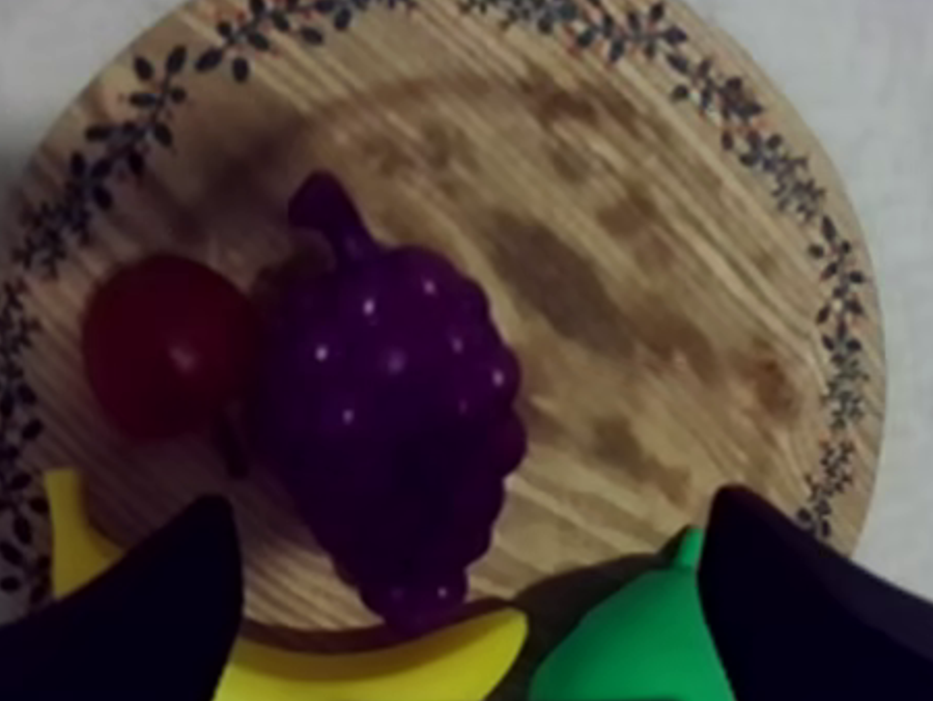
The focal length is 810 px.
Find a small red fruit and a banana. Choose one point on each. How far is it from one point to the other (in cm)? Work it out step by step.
Small red fruit: pixel (171, 324), depth ≈ 19.7 cm
Banana: pixel (283, 689), depth ≈ 21.4 cm
Difference across the image ≈ 10.7 cm
Depth difference = 21.4 − 19.7 = 1.7 cm
Distance = √(difference across the image² + depth difference²) = √(10.7² + 1.7²) = 10.8 cm
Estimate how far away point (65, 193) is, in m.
0.22
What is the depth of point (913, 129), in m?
0.29
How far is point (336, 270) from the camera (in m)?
0.20
